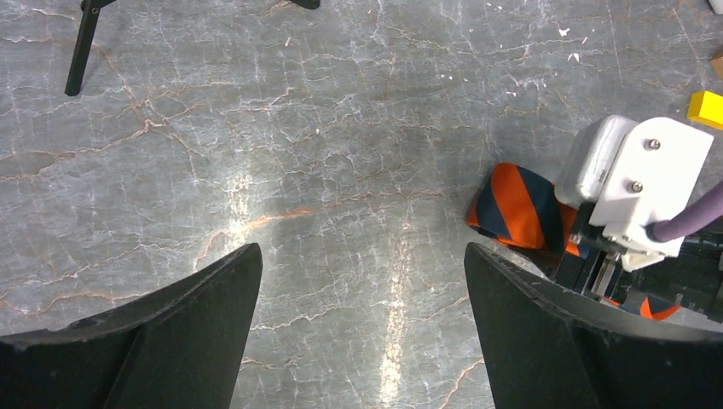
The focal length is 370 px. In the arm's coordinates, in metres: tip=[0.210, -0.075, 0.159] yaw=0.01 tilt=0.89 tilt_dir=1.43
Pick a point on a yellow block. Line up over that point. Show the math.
Yellow block: at (706, 102)
Spot straight below the gripper: (330, 227)
Error right in the picture: about 0.354 m
Error up in the picture: about 0.112 m
Picture right, in the arm's axes = (cos(yaw), sin(yaw)) = (cos(0.01), sin(0.01)) = (1.000, 0.010)
Picture up, in the arm's axes = (-sin(yaw), cos(yaw)) = (-0.010, 1.000)
Move = error right * picture right + error up * picture up = 0.354 * (1.000, 0.010) + 0.112 * (-0.010, 1.000) = (0.353, 0.116) m
New position = tip + move = (0.210, -0.075) + (0.353, 0.116) = (0.563, 0.041) m
Distance to move = sqrt(0.353^2 + 0.116^2) = 0.372 m
Lined up before the move (within 0.02 m)? 0.372 >= 0.02, so no
